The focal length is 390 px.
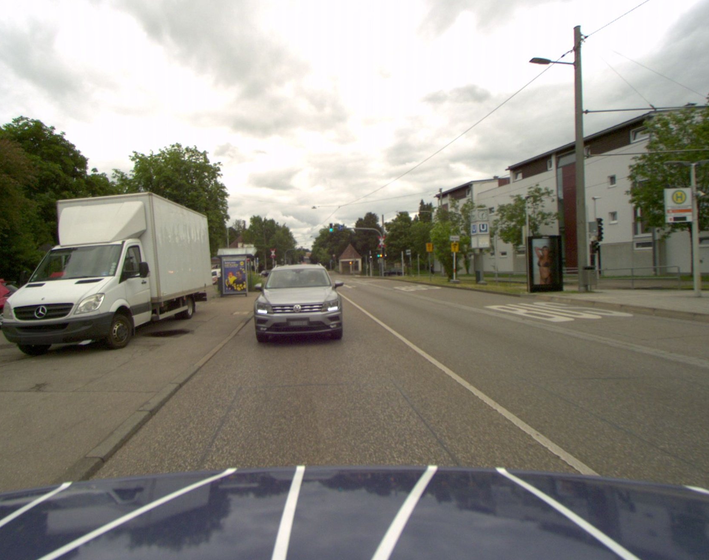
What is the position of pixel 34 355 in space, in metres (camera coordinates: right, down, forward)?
(-6.30, 1.51, 6.87)

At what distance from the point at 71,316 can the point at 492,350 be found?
7703 mm

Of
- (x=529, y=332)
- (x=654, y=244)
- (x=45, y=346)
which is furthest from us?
(x=654, y=244)

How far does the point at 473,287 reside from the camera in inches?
876

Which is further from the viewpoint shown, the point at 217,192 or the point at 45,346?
the point at 217,192

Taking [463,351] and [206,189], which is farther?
[206,189]

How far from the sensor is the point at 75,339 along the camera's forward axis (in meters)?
6.15

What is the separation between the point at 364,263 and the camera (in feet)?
256

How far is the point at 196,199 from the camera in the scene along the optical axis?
42.3m

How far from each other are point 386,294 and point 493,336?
13913 millimetres

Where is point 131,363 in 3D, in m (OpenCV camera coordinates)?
(-4.08, 1.51, 6.61)

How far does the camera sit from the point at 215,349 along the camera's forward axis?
7922 mm

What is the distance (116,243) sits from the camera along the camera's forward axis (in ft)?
25.5

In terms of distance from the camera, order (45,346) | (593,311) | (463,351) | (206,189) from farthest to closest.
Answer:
(206,189) > (593,311) > (463,351) > (45,346)

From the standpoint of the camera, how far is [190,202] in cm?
4237

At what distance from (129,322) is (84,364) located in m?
1.26

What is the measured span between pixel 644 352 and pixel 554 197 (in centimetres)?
3271

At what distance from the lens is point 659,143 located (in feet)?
83.7

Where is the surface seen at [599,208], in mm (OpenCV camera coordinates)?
(18429, -5571, 33015)

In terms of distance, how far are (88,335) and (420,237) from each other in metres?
55.3

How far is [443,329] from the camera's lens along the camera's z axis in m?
10.3

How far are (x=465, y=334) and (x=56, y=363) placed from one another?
28.4 feet

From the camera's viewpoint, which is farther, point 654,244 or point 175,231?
point 654,244
